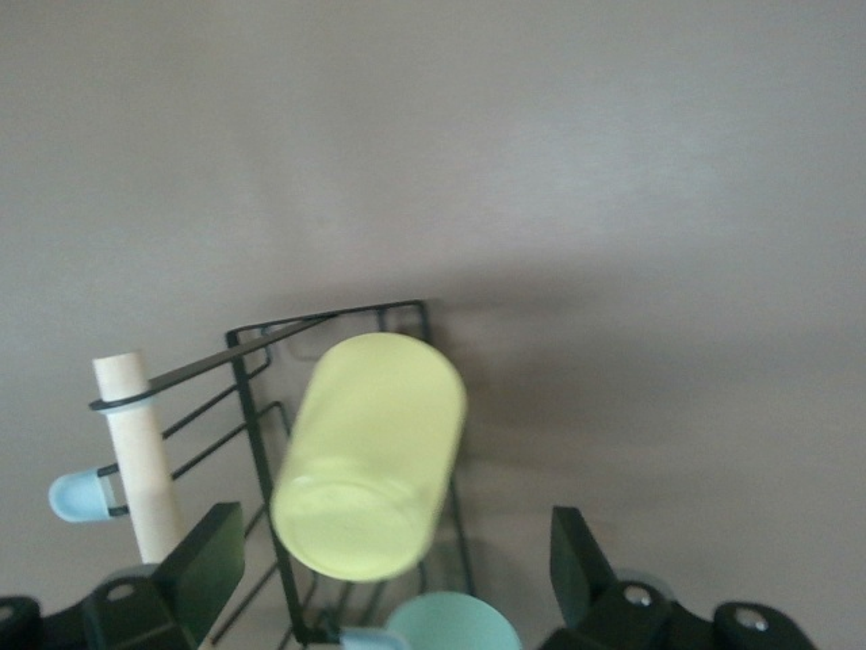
[request] Tell me if the yellow cup seen at [367, 452] is wider than 3 cm.
[reply] yes
[request] how long the yellow cup seen at [367, 452] in real life
[reply] 10.5 cm
[request] Could you estimate how far the green cup seen at [455, 626] is from the camera?
[reply] 24.6 cm
